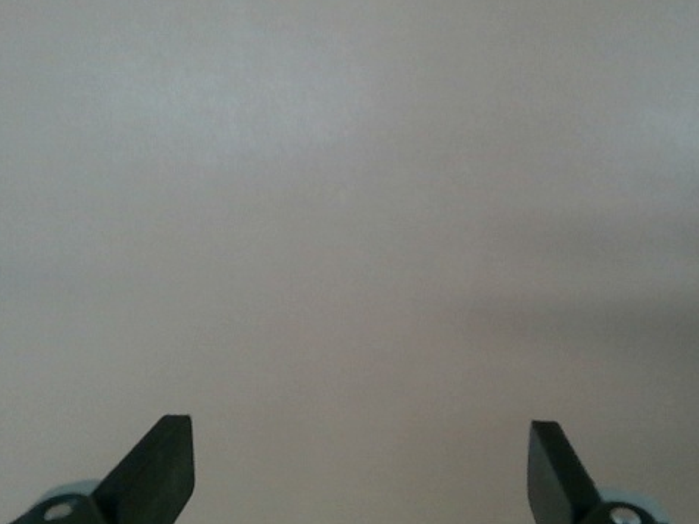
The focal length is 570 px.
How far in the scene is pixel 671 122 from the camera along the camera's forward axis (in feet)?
1.78

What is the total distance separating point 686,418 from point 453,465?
25.7 centimetres

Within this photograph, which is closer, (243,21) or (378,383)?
(243,21)

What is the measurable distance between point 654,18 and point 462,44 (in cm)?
19.1

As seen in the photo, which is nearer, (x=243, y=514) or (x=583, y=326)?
(x=583, y=326)

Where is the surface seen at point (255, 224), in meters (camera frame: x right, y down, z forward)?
(-0.098, -0.040, 0.614)

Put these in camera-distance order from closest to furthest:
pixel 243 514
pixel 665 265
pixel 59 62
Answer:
1. pixel 665 265
2. pixel 59 62
3. pixel 243 514

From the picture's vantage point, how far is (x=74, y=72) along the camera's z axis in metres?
0.61

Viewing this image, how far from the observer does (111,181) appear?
0.62m

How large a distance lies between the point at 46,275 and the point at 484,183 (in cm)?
48.6

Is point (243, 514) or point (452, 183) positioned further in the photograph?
point (243, 514)

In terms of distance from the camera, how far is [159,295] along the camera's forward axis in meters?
0.64

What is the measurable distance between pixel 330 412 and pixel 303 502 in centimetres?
11.3

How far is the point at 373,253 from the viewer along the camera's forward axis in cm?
60.3

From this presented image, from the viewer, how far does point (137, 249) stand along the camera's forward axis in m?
0.64

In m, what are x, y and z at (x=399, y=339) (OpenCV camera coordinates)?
(0.055, 0.083, 0.615)

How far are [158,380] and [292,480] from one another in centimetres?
18.7

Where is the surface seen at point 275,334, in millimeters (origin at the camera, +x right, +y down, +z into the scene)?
(-78, 79, 632)

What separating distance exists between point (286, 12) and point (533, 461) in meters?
0.54

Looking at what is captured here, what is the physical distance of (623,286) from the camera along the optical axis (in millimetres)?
576

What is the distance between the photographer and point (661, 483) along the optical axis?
0.61 m

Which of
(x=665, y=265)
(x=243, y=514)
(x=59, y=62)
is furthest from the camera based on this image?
(x=243, y=514)

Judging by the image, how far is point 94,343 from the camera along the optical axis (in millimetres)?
659
